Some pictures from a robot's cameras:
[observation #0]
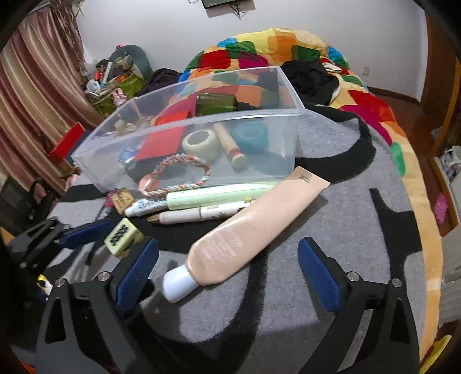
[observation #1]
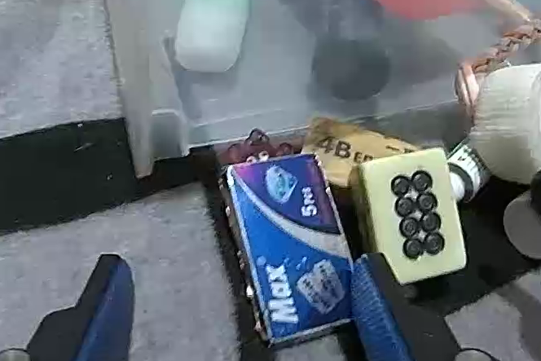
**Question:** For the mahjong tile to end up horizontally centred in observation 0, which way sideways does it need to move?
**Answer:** Right

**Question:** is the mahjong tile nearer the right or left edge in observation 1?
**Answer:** Right

